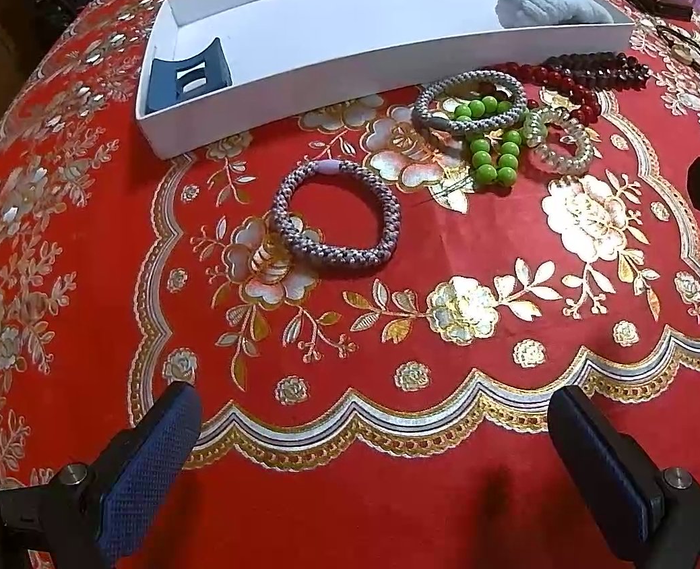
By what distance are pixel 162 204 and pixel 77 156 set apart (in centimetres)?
11.5

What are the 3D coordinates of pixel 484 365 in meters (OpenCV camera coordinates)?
(0.049, 0.030, 0.146)

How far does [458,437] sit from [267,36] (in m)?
0.30

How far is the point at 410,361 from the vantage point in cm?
15.0

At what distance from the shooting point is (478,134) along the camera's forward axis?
191 mm

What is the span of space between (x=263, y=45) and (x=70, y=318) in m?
0.23

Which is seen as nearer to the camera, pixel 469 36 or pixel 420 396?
pixel 420 396

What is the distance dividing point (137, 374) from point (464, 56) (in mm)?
238

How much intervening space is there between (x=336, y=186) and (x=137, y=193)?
116 millimetres

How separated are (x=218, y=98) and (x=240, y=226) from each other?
0.234 feet

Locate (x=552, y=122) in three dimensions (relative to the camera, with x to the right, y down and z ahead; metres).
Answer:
(0.106, -0.086, 0.189)

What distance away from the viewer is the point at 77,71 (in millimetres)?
319

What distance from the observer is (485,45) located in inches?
8.02

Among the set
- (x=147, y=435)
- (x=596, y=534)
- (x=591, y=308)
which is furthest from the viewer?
(x=591, y=308)

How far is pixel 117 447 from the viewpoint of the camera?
0.08m

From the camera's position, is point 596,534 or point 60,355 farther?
point 60,355

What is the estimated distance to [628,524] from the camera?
0.06 metres

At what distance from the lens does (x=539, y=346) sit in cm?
14.6

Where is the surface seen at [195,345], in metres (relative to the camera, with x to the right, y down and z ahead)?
(-0.064, 0.025, 0.163)

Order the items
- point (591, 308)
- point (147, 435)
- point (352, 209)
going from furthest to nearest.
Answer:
point (352, 209) > point (591, 308) > point (147, 435)

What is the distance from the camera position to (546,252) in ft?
0.54

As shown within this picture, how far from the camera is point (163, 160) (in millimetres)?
218
